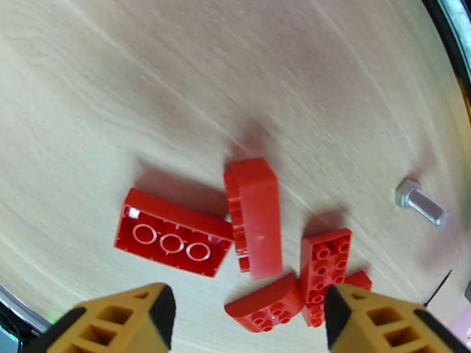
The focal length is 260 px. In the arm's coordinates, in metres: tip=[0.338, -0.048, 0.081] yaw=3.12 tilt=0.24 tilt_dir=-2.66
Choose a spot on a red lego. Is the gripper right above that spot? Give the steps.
Red lego: at (161, 231)
Where the gripper would land: (231, 229)
Gap right in the picture ~ -0.038 m
Gap up in the picture ~ -0.002 m
Picture right, in the arm's axes = (cos(yaw), sin(yaw)) = (cos(3.12), sin(3.12)) = (-1.000, 0.022)
Picture up, in the arm's axes = (-sin(yaw), cos(yaw)) = (-0.022, -1.000)
Move = gap right * picture right + gap up * picture up = -0.038 * (-1.000, 0.022) + (-0.002) * (-0.022, -1.000) = (0.038, 0.001) m
Target = tip + move = (0.338, -0.048) + (0.038, 0.001) = (0.376, -0.047) m
Length of the move = sqrt(0.038**2 + 0.001**2) = 0.038 m
Lined up (within 0.02 m)? 0.038 >= 0.02, so no
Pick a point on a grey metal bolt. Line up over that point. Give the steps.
Grey metal bolt: at (410, 197)
Where the gripper would land: (231, 229)
Gap right in the picture ~ 0.140 m
Gap up in the picture ~ -0.004 m
Picture right, in the arm's axes = (cos(yaw), sin(yaw)) = (cos(3.12), sin(3.12)) = (-1.000, 0.022)
Picture up, in the arm's axes = (-sin(yaw), cos(yaw)) = (-0.022, -1.000)
Move = gap right * picture right + gap up * picture up = 0.140 * (-1.000, 0.022) + (-0.004) * (-0.022, -1.000) = (-0.140, 0.007) m
Target = tip + move = (0.338, -0.048) + (-0.140, 0.007) = (0.198, -0.041) m
Length of the move = sqrt((-0.140)**2 + 0.007**2) = 0.140 m
Already lined up (within 0.02 m)? 0.140 >= 0.02, so no
